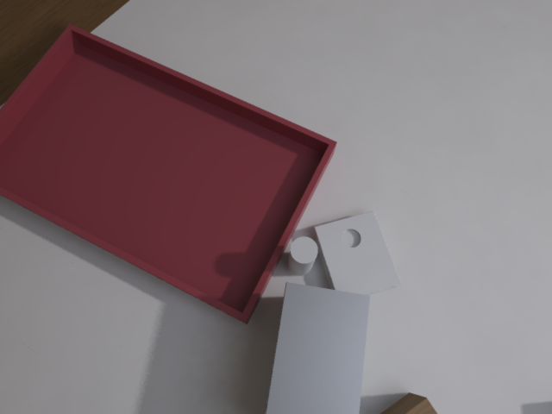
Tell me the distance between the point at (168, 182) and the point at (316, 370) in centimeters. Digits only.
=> 21.0
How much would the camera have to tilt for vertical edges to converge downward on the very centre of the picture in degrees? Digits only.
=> 19
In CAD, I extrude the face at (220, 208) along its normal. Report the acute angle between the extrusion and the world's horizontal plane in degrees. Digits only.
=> 90
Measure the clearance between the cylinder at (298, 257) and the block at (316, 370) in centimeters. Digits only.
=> 1.9
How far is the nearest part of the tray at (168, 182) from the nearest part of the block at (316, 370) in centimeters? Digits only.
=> 1.6
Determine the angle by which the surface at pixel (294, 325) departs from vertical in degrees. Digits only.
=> 90
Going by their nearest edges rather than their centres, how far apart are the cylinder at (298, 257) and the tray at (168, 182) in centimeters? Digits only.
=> 0.7
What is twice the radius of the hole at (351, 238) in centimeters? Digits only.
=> 1.6
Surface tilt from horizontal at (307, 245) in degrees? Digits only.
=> 0
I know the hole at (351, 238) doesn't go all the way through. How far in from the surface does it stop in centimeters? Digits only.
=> 0.4
